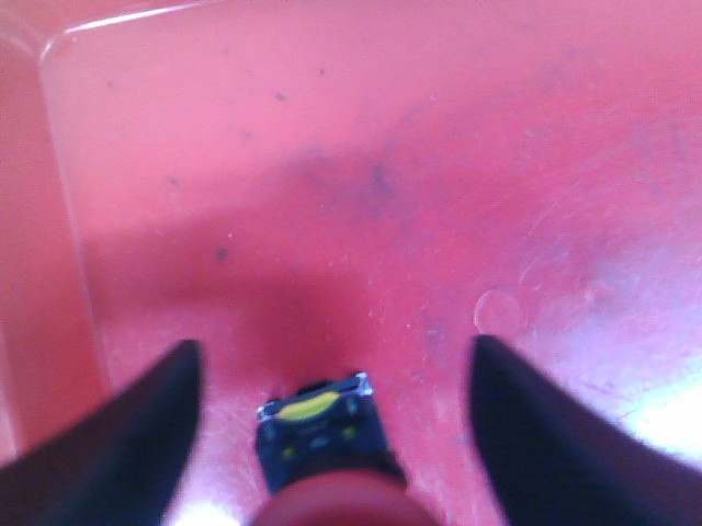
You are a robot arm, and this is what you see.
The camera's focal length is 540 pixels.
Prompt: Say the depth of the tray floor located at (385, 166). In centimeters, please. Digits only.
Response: 16.9

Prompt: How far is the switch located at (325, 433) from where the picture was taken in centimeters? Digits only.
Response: 15.0

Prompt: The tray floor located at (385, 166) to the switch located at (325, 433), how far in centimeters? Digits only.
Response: 8.1

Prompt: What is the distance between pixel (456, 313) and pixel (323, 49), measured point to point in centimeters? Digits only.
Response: 9.2

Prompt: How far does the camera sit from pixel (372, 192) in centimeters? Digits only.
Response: 16.8

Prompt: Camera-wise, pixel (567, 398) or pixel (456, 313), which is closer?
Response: pixel (567, 398)

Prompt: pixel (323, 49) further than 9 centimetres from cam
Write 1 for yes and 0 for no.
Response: 1

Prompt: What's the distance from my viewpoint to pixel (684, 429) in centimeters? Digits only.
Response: 17.0

